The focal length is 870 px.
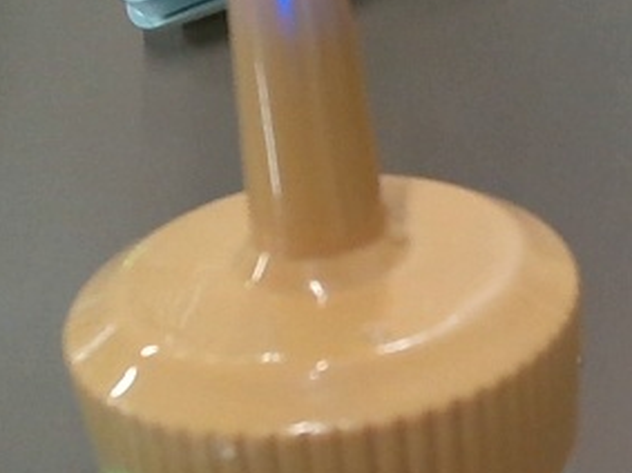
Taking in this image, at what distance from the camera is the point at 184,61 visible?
0.485 meters

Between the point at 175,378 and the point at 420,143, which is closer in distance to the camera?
the point at 175,378

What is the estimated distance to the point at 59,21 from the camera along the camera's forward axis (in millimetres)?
544

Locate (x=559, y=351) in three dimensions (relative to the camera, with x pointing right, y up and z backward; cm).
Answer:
(2.2, -1.1, -7.7)

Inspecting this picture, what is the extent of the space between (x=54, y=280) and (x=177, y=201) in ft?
0.274

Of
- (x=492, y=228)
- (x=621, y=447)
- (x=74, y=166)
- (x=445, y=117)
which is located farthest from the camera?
(x=74, y=166)

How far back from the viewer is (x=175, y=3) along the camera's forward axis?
1.517ft

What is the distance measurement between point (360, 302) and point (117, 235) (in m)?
0.406

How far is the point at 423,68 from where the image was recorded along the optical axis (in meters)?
0.407

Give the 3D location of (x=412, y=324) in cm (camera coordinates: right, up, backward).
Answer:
(0.9, -0.8, -7.6)

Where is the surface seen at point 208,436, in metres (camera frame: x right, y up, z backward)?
(-0.008, -0.016, -0.069)

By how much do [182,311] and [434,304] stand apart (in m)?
0.023

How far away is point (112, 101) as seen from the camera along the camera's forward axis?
1.648 ft

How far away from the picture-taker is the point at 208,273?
8.8 cm

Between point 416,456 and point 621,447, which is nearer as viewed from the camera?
point 416,456

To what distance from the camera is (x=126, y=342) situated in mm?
80

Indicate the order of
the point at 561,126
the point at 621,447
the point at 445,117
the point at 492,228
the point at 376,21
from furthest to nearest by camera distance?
the point at 376,21 > the point at 445,117 > the point at 561,126 > the point at 621,447 > the point at 492,228

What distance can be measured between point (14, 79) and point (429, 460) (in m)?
0.523

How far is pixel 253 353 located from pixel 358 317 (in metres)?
0.010

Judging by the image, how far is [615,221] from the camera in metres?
0.338

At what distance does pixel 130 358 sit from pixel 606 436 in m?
0.277

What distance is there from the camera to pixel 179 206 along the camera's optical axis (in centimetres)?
45.7

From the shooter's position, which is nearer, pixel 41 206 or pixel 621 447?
pixel 621 447
